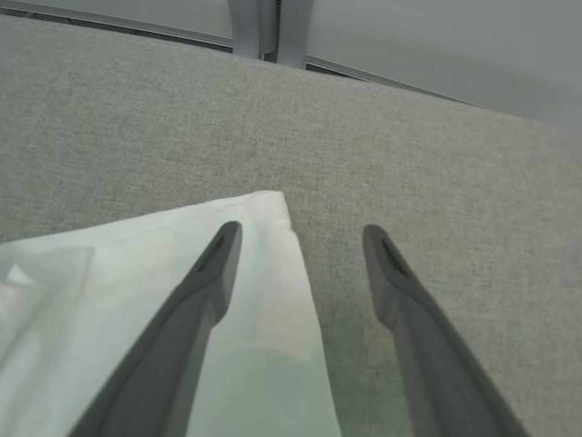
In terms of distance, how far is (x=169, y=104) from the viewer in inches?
6.49

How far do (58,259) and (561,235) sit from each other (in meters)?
0.249

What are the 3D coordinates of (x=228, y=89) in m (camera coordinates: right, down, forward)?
(-0.035, -0.073, 0.174)

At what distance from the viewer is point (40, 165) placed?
5.69 inches

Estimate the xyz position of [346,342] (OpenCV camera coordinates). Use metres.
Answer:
(0.025, 0.054, 0.134)

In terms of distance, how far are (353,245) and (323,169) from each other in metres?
0.043

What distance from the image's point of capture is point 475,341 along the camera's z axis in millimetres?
139

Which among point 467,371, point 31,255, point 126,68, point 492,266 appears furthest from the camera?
point 126,68

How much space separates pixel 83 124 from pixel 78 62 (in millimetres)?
45

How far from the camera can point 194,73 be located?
0.174 metres

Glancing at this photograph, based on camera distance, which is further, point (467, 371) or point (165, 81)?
point (165, 81)

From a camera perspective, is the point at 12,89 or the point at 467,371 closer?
the point at 467,371

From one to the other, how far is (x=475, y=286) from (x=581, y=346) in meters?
0.065

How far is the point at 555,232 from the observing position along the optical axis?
162 millimetres

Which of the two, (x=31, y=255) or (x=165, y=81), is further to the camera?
(x=165, y=81)

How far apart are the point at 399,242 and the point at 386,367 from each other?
58mm

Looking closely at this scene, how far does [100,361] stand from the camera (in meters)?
0.119

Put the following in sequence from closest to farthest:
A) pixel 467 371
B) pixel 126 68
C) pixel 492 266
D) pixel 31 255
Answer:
pixel 467 371
pixel 31 255
pixel 492 266
pixel 126 68

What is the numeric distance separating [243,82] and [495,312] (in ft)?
0.592

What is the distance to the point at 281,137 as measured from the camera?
16.6 centimetres

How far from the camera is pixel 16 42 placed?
172mm

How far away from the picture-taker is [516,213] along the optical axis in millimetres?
163

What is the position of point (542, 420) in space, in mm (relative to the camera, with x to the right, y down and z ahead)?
(118, 95, 133)
